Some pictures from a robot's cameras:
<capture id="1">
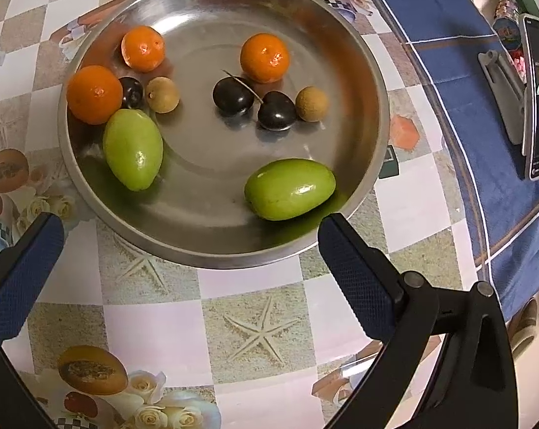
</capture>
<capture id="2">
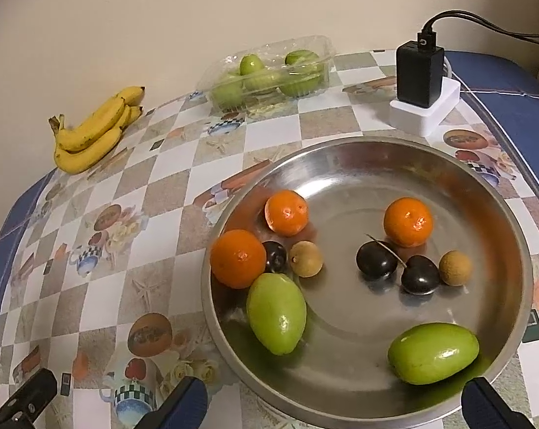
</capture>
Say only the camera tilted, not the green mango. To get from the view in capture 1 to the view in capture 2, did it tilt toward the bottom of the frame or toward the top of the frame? toward the top of the frame
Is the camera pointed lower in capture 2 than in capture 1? no
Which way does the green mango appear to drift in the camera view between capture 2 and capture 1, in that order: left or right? left
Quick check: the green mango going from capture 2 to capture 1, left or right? left
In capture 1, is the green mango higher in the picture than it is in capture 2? yes
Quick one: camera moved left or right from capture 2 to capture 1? right
